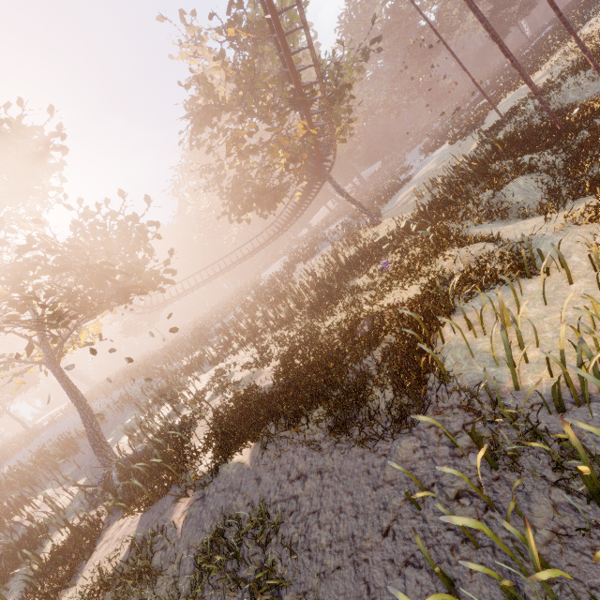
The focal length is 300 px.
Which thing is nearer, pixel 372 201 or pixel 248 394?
pixel 248 394

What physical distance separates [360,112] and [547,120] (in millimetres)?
69047

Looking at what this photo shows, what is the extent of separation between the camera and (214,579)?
5.50 m

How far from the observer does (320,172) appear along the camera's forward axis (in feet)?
84.8

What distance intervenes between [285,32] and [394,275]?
47.3 ft

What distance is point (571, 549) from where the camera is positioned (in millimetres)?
2967

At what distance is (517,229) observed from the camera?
10672 millimetres

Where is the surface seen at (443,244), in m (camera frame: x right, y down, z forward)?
(5.30, -2.05, 11.04)

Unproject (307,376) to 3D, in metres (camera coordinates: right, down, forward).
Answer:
(0.23, 2.52, 9.88)

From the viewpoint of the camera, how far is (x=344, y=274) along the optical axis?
18688 millimetres

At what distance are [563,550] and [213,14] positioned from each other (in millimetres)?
25749

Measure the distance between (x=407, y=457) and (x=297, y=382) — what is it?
4.75m

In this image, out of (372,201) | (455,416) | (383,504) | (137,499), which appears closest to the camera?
(383,504)

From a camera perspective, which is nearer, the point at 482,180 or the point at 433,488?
the point at 433,488

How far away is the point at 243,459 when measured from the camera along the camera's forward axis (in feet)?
27.3

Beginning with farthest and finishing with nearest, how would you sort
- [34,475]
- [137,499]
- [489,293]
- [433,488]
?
[34,475] > [137,499] > [489,293] > [433,488]

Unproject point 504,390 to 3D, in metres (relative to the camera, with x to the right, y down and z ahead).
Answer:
(3.46, 1.53, 5.07)

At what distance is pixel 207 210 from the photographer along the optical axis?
52031mm

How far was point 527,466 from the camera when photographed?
3824 mm

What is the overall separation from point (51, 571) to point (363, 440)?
34.6 ft

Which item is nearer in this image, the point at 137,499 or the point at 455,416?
the point at 455,416

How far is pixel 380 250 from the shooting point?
62.7 ft

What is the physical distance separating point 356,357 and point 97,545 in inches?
385
